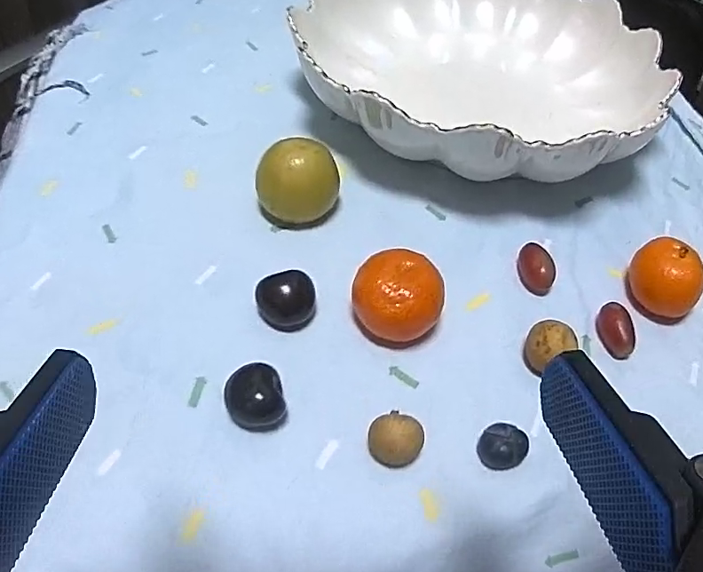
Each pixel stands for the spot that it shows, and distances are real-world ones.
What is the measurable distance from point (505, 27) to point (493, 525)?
1.333ft

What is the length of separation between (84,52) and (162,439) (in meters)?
0.365

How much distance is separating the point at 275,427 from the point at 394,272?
89 mm

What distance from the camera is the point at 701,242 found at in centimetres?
31.2

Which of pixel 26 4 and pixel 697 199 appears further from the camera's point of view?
pixel 26 4

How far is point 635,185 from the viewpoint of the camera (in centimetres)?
34.5

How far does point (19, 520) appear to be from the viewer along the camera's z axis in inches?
2.86

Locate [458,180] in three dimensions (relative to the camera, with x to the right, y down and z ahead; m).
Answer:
(0.070, -0.067, 0.343)

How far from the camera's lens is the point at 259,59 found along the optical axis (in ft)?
1.383

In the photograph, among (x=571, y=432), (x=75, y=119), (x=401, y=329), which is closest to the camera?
(x=571, y=432)

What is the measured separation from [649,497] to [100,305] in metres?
0.268

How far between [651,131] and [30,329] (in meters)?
0.374

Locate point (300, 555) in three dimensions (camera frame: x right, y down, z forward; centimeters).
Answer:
(-1.9, 11.2, 20.5)

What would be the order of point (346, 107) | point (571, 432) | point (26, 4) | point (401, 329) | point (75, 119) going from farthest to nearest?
1. point (26, 4)
2. point (75, 119)
3. point (346, 107)
4. point (401, 329)
5. point (571, 432)

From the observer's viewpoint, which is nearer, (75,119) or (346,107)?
(346,107)

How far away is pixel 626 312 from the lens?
26.6 cm

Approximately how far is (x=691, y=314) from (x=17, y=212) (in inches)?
16.47

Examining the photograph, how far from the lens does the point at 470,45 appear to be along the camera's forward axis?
0.436 metres

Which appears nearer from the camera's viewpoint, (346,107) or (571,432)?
(571,432)

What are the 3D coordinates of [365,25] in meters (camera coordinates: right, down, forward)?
(0.014, -0.215, 0.416)

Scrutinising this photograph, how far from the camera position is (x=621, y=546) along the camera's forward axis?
0.077m

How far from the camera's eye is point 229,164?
34.1 centimetres

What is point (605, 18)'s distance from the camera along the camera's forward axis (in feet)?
1.274
